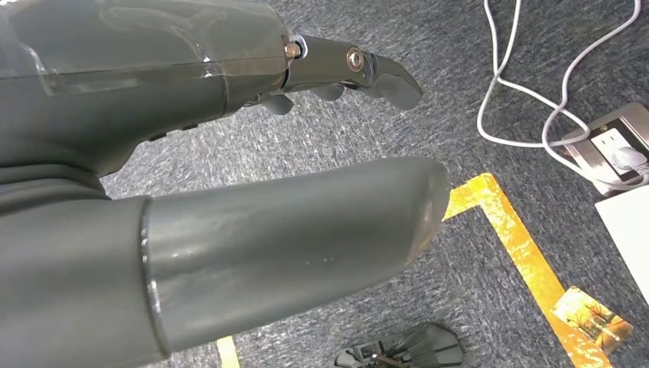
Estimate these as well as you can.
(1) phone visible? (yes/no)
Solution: No.
